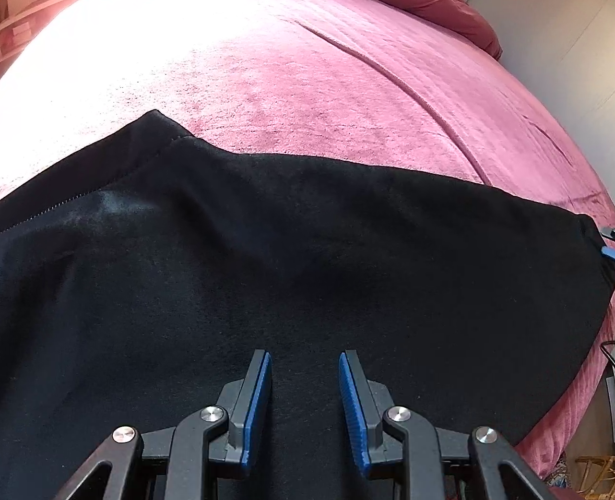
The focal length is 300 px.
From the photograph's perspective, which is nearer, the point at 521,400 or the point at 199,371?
the point at 199,371

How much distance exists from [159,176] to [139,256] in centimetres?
4.9

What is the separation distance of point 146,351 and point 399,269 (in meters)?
0.135

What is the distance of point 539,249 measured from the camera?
20.9 cm

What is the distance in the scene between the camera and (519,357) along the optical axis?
151mm

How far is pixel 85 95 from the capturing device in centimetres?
15.2

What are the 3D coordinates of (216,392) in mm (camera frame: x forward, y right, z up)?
(111, -39, -59)

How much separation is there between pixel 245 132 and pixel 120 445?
0.172 m

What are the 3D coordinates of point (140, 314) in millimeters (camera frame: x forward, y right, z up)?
(116, -75, -27)

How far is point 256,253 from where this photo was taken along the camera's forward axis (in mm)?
143

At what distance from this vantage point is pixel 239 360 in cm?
12.0

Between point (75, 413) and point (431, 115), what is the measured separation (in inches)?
13.50

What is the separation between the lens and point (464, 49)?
617 mm

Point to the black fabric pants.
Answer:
(263, 251)

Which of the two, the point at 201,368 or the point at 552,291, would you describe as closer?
the point at 201,368

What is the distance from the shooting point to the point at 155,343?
112mm

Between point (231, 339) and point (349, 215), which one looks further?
point (349, 215)

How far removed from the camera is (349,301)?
144mm

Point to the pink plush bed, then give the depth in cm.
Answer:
(292, 88), 20.2 cm
